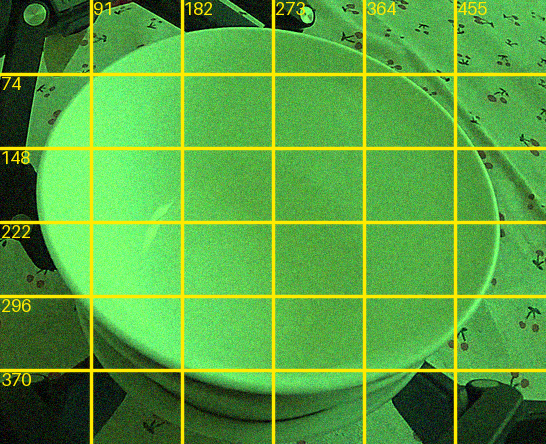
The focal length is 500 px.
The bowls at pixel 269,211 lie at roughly fourteen centimetres from the camera.
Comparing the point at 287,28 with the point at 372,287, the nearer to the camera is the point at 372,287.
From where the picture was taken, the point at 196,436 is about eighteen centimetres away.
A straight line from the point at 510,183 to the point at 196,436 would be twenty centimetres long.
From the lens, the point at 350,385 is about eight centimetres away.
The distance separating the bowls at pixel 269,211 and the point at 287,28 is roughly eight centimetres.
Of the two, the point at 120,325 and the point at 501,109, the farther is the point at 501,109.
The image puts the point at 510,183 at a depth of twenty-six centimetres.
